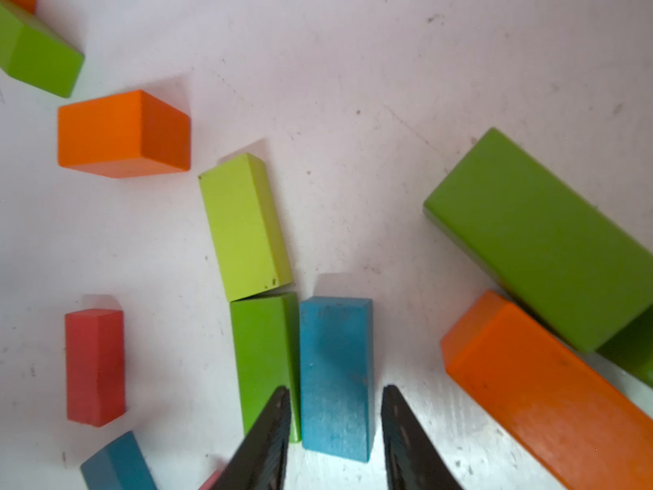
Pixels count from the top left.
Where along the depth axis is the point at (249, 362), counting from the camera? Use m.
0.129
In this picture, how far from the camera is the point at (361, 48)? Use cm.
12.2
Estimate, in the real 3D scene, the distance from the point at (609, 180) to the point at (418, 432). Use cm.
10.5
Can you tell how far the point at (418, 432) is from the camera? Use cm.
7.0
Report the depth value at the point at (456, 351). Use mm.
89
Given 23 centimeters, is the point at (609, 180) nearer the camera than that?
yep
